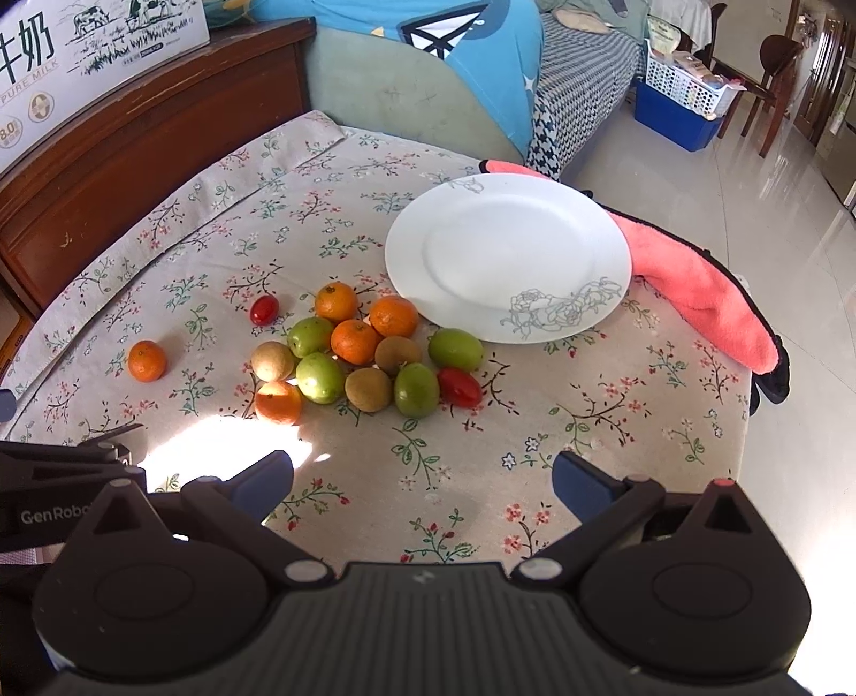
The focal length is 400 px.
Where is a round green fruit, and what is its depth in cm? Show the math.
Pixel: (319, 375)
Opposite edges: (307, 355), (333, 401)
Span in pixels = sqrt((333 - 307)**2 + (401 - 355)**2) = 53 px
Physical span ~ 3.3 cm
Distance = focal length * physical span / span in pixels = 400 * 3.3 / 53 = 24.9 cm
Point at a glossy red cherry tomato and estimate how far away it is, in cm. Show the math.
Pixel: (459, 387)
Opposite edges: (455, 405), (463, 371)
Span in pixels = sqrt((463 - 455)**2 + (405 - 371)**2) = 35 px
Physical span ~ 2.2 cm
Distance = focal length * physical span / span in pixels = 400 * 2.2 / 35 = 25.1 cm
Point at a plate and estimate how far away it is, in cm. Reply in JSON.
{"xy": [497, 257], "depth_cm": 32.4}
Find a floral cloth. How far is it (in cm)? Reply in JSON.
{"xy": [301, 206], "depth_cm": 38.2}
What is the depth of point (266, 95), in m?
0.41
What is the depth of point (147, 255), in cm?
33.2
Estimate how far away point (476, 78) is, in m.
0.36
